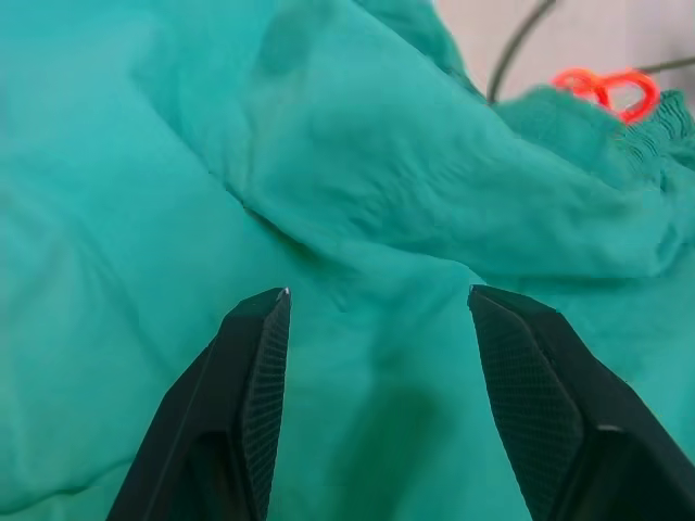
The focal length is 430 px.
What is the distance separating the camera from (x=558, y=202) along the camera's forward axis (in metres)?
0.13

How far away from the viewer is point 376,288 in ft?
0.43

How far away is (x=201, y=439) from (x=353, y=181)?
88mm

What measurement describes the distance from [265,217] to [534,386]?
90 millimetres

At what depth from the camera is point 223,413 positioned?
0.06m

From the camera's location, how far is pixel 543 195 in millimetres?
128

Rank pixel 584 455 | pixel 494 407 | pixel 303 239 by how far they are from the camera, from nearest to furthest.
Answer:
1. pixel 584 455
2. pixel 494 407
3. pixel 303 239

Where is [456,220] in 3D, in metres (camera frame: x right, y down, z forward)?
(0.034, -0.013, 0.132)

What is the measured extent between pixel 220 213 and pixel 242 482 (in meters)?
0.09

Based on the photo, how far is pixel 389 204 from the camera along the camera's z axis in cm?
13.0

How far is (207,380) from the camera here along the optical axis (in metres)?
0.07

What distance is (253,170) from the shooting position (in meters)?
0.13

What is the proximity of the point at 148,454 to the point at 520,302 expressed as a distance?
0.07 meters

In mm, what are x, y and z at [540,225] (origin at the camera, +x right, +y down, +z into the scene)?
(60, -12, 133)

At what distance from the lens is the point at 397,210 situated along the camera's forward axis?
0.429 ft

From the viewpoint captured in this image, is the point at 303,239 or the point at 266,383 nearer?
the point at 266,383

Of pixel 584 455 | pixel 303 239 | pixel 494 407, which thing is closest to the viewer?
pixel 584 455

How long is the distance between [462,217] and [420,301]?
2.9cm

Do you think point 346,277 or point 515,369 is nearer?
point 515,369

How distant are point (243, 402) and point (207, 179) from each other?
0.294 ft

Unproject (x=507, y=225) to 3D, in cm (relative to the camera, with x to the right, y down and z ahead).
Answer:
(5.0, -1.2, 13.3)

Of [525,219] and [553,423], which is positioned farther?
[525,219]

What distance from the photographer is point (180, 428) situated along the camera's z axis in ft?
0.20
